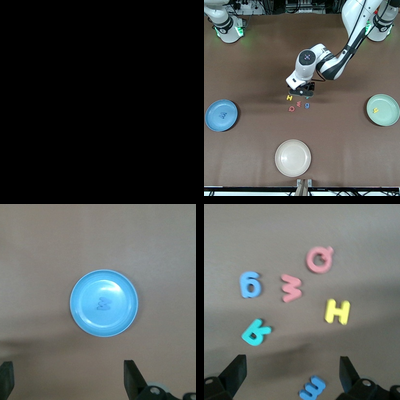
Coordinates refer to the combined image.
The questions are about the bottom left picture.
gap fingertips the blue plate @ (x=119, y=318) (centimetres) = 42
